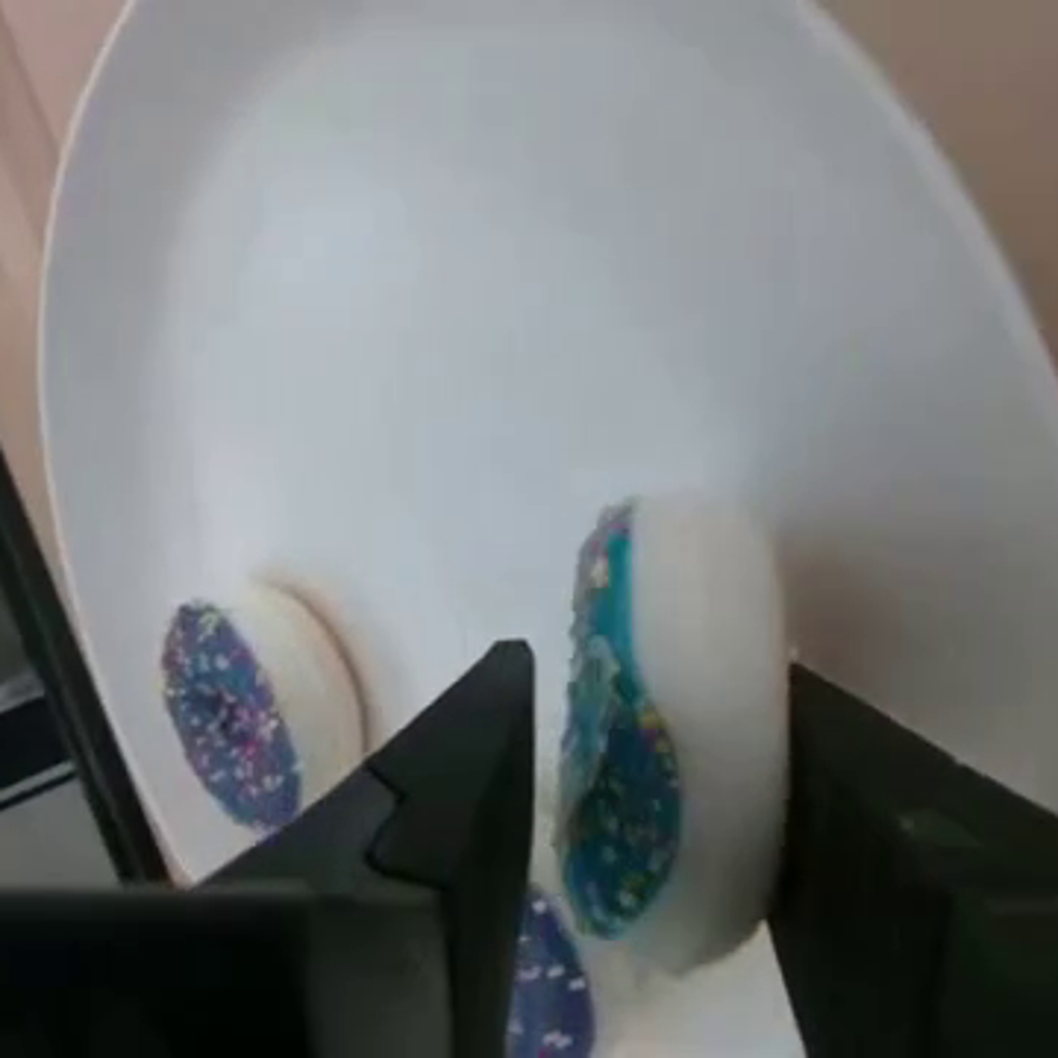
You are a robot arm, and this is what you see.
Could the gripper sweep through the whole left half of the photo and hit the small blue donut at (218, 695)?

yes

Imagine looking back at the camera from the far side of the scene. Would the small blue donut at (218, 695) be on your right or left compared to the small teal-iced sprinkled donut at (674, 736)?

right

In a depth map where nearer surfaces are rendered brighter, which of the small teal-iced sprinkled donut at (674, 736) or the small blue donut at (218, 695) would appear brighter?

the small teal-iced sprinkled donut

